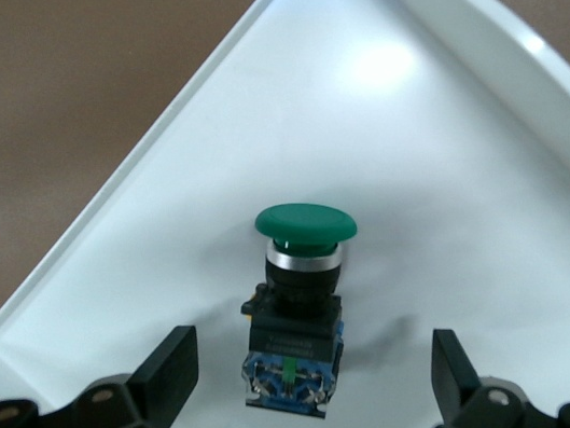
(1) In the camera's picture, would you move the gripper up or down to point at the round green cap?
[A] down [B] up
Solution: B
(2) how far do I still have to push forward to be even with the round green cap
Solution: 2 centimetres
